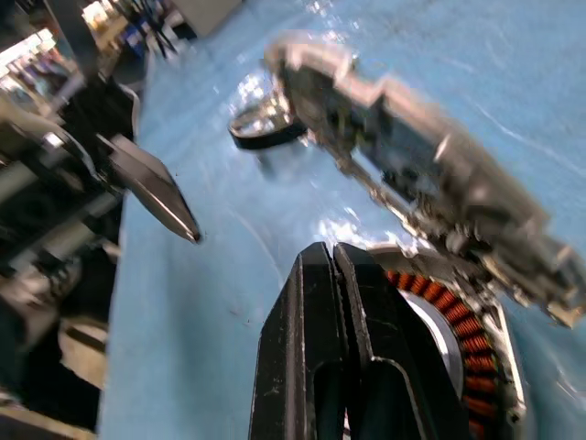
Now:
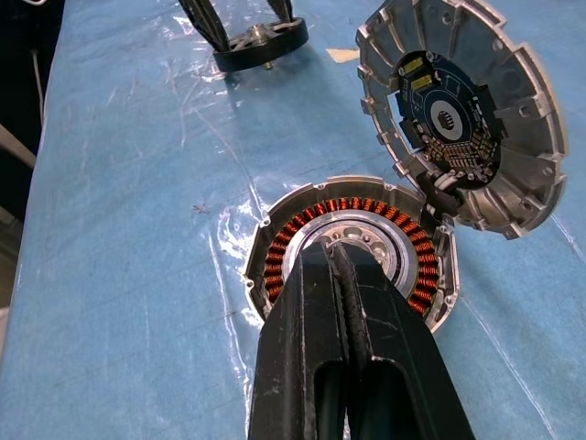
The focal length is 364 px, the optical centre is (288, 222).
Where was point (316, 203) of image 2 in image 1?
hidden
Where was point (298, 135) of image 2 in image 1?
[322, 204]
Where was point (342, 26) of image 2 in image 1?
hidden
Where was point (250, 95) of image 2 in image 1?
[273, 174]
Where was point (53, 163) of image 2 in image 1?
[123, 291]
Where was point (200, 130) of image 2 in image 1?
[232, 226]
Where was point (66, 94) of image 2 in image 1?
[133, 221]
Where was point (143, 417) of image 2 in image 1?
out of view
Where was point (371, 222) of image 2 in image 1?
hidden
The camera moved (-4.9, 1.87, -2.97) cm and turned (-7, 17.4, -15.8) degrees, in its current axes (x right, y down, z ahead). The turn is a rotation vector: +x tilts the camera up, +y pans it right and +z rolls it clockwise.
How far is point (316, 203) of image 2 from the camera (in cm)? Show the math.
In image 1: hidden, so can't triangulate
Depth ≈ 17.6 cm
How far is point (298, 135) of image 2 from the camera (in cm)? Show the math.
In image 1: (322, 204)
Lens distortion: small
With the camera's turn undone = (322, 204) rotated by (7, -17.4, 15.8) degrees = (221, 153)
Parallax in x = 221 − 298 = -77 px
Pixels from centre = 221 − 288 = -67 px
Depth = (focal length × move right − pixels from centre × move ahead) ÷ parallax = (364 × (-4.9) − (-67) × (-2.97)) ÷ (-77) = (-1783.6 − 198.99) ÷ (-77) = -1982.59 ÷ (-77) = 25.7 cm
